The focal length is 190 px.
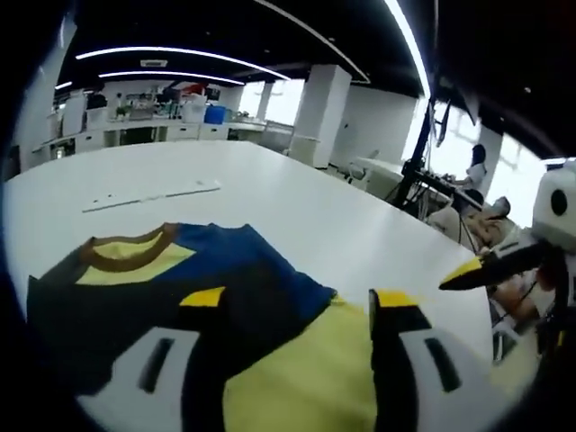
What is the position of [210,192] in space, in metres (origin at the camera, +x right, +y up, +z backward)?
(-0.169, 0.039, -0.343)

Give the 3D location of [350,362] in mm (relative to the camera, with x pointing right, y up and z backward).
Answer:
(45, -125, -117)

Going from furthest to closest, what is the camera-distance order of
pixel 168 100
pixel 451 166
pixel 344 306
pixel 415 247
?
pixel 168 100, pixel 451 166, pixel 415 247, pixel 344 306

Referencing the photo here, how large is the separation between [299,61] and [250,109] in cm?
247.3

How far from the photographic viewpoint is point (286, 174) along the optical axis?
57.5cm

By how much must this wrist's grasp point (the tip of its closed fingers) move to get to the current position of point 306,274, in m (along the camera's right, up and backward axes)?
(0.014, -0.021, -0.089)

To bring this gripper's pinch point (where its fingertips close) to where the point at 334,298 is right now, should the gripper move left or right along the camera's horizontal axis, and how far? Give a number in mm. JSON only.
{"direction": "right", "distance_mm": 42}

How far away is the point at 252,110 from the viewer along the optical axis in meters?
5.666

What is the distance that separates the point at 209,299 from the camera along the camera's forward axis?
0.298 feet

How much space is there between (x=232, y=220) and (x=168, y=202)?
0.124 m

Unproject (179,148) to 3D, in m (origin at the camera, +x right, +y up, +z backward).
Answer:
(-0.451, 0.243, -0.603)

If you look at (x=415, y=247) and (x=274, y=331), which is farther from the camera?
(x=415, y=247)

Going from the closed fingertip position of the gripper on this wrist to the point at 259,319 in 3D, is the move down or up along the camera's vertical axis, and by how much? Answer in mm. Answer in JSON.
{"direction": "down", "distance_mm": 40}

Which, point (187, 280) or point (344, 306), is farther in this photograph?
point (344, 306)

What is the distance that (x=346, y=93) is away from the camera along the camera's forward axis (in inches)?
158.19

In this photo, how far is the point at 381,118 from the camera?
413.6cm

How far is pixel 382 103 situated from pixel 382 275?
5.219 meters

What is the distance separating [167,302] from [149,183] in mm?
307

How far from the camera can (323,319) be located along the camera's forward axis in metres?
0.156

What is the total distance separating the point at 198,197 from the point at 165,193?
0.229 feet

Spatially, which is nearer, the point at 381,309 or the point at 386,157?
the point at 381,309

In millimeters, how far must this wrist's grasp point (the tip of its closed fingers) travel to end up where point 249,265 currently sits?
85

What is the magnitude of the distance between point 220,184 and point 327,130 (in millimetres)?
4274

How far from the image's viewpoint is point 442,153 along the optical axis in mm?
3269

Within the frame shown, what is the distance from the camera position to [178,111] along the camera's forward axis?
13.598 ft

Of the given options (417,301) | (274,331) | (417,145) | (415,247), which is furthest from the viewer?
(417,145)

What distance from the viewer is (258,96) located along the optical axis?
5533 mm
